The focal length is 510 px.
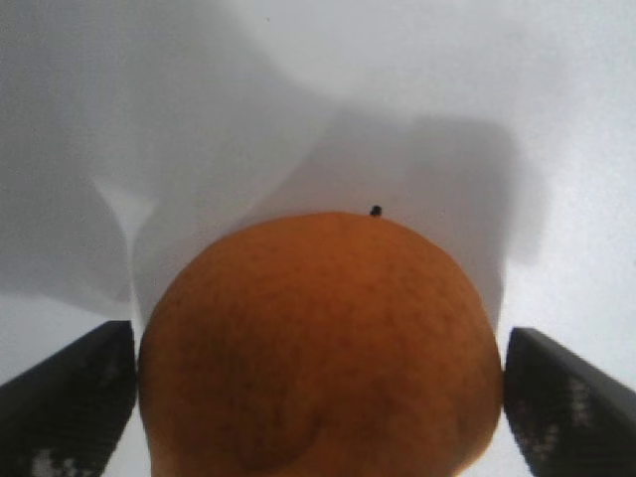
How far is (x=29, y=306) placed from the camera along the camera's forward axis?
5.55 inches

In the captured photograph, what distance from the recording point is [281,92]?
11.6cm

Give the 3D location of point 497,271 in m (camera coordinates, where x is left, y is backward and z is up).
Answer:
(-0.046, -0.134, -0.012)

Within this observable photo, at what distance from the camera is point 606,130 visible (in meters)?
0.12

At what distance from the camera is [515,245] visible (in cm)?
13.1

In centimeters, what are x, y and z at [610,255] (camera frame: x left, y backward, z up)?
(-7.4, -13.1, -0.7)

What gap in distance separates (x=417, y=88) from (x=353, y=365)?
62 millimetres

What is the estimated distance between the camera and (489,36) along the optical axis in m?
0.11

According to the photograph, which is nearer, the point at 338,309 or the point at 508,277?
the point at 338,309

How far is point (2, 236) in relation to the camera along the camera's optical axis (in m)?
0.13

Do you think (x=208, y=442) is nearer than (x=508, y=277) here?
Yes

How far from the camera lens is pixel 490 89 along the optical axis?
0.376 ft

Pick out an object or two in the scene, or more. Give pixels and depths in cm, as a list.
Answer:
- orange (318,348): 9.7 cm

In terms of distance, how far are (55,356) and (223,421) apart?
3.4 centimetres

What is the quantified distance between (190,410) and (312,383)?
0.086 feet

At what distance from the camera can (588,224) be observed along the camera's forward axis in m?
0.13
